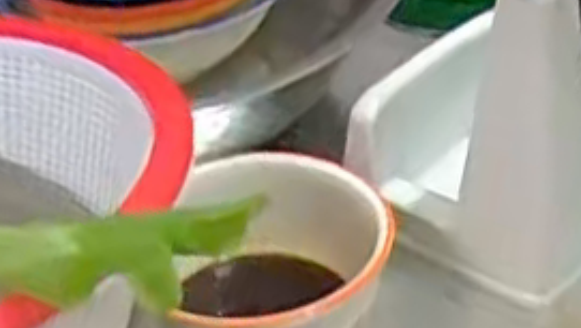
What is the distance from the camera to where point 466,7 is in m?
1.169

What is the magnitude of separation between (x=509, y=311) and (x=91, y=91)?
20.8 cm

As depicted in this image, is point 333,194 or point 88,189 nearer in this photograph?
point 88,189

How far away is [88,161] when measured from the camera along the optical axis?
46.6 centimetres

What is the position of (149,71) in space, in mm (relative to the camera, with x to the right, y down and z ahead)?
(-51, -33, 434)

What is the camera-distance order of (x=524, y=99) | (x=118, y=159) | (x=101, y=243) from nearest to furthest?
(x=101, y=243), (x=118, y=159), (x=524, y=99)

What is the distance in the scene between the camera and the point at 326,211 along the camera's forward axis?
53.5 centimetres

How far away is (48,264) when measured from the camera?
28.3 centimetres

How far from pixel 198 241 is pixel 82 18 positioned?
1.338 ft

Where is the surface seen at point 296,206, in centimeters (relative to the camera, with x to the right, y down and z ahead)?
(0.3, 1.9, 53.5)

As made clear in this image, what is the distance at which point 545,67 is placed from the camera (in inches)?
19.84

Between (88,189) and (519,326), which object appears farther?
(519,326)

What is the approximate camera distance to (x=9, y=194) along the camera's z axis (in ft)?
1.605

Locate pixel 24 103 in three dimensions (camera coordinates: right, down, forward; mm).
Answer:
(-107, -24, 480)

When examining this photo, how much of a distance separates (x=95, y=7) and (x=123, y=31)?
0.070 feet

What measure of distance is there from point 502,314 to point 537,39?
4.79 inches

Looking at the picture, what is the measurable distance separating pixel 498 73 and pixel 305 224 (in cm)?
10.6

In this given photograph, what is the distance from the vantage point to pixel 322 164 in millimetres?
532

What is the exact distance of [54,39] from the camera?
1.534 feet

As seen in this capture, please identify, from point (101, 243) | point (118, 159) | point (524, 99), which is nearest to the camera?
point (101, 243)

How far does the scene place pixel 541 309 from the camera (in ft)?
1.738

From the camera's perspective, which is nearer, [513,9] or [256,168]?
[513,9]

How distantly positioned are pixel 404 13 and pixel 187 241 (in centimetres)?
95.3
